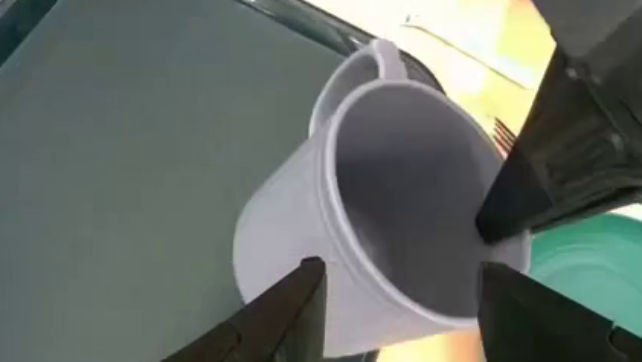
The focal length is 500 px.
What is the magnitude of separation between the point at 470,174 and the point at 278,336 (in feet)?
0.493

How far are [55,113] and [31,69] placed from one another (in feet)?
0.131

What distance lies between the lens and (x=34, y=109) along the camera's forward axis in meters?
0.364

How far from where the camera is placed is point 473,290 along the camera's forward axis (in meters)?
0.182

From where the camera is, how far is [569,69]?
15.8 centimetres

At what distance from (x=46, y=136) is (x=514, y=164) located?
323 millimetres

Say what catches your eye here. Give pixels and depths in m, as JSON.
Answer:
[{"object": "mug", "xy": [383, 211], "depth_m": 0.233}]

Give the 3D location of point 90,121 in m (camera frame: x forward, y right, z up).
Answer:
(0.371, -0.169, 0.043)

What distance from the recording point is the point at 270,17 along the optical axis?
439 millimetres

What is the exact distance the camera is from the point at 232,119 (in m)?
0.398

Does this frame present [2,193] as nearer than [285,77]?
Yes

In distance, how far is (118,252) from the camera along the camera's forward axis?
0.342m

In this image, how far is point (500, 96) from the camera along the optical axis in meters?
0.475

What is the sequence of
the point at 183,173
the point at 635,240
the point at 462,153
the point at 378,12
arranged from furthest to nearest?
the point at 378,12 > the point at 635,240 > the point at 183,173 > the point at 462,153

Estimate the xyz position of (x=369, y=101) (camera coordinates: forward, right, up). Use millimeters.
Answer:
(174, 17, 28)

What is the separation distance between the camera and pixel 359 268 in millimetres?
143

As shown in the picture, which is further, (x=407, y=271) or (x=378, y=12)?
(x=378, y=12)

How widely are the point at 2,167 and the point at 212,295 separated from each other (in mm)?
168
